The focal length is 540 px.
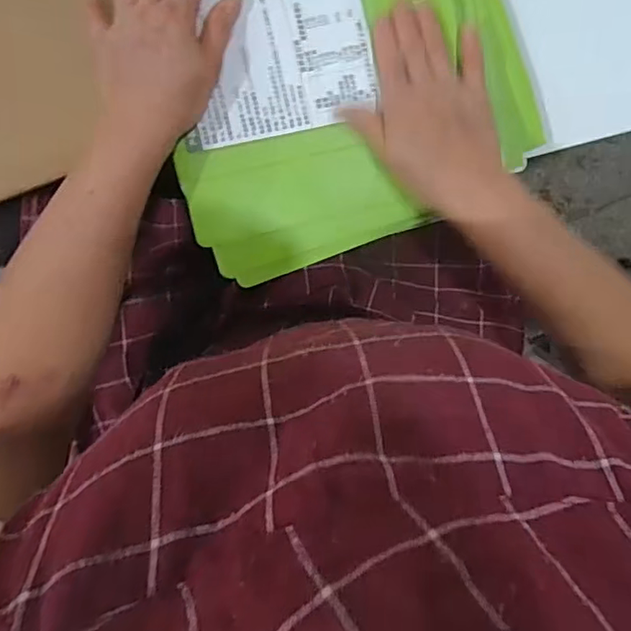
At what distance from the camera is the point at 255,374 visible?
222 mm

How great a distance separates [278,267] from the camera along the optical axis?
40.3cm

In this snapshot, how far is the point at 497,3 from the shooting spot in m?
0.36

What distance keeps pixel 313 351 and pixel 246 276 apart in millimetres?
186

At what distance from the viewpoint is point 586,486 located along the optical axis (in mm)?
179

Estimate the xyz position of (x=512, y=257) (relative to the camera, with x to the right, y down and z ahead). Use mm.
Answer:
(130, -40, 340)

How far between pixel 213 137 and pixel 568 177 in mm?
951

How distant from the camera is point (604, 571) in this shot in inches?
6.33

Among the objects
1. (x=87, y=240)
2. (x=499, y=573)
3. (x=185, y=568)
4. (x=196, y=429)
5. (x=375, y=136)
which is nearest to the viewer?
(x=499, y=573)

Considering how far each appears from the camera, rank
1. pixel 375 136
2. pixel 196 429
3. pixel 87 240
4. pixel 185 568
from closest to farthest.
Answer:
1. pixel 185 568
2. pixel 196 429
3. pixel 87 240
4. pixel 375 136

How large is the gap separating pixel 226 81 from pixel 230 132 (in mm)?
36

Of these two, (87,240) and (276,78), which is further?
(276,78)

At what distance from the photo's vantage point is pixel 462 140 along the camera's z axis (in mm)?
345

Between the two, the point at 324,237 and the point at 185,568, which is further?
the point at 324,237

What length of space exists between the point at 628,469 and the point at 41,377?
30.3 cm

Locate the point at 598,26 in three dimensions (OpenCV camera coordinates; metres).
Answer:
(0.251, -0.257, 0.419)

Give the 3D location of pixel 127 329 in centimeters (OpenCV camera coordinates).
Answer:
(-15.2, 0.5, 46.1)

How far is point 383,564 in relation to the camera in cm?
14.9

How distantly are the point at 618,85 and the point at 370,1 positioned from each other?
0.24 metres

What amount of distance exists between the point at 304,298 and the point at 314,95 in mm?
179

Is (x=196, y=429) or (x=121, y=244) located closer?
(x=196, y=429)

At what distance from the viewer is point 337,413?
0.19 m

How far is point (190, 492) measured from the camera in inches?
7.53
